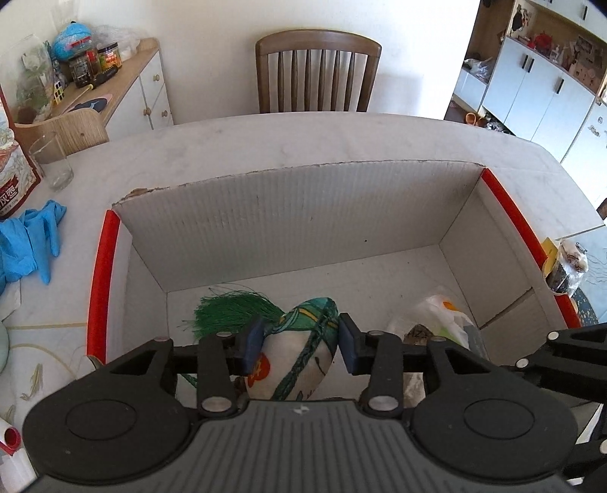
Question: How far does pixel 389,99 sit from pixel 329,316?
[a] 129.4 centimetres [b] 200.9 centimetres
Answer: [a]

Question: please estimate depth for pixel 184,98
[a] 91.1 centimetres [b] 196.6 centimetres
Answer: [a]

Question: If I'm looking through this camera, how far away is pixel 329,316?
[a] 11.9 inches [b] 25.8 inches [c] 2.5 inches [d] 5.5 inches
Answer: [d]

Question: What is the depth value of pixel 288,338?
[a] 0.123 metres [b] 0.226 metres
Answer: [a]

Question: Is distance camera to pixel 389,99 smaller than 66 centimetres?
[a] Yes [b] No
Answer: [b]

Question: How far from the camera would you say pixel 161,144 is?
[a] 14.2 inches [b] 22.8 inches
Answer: [a]

